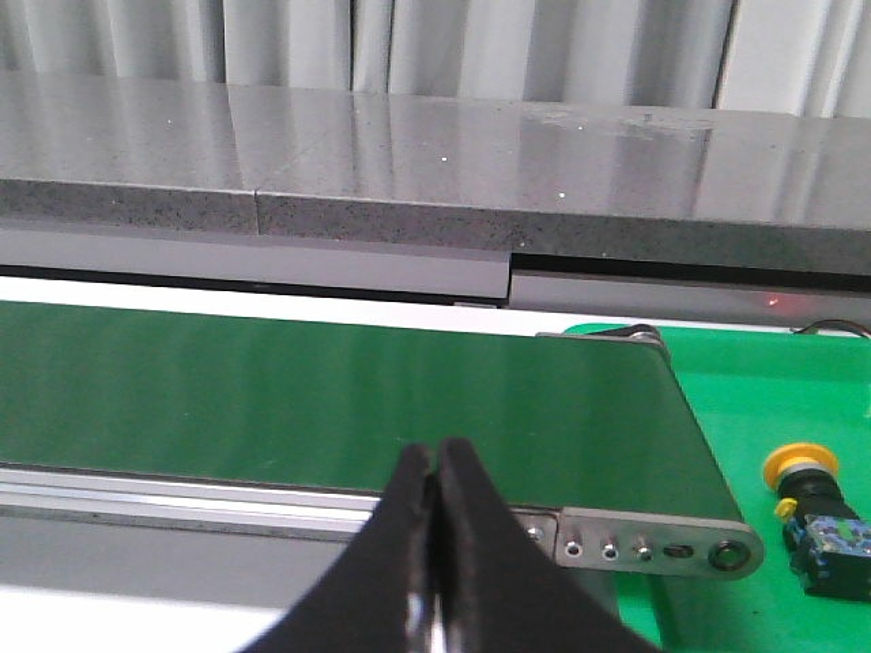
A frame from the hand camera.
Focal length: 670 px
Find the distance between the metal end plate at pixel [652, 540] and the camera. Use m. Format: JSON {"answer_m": 0.270}
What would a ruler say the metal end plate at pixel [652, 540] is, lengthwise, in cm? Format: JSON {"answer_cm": 8.1}
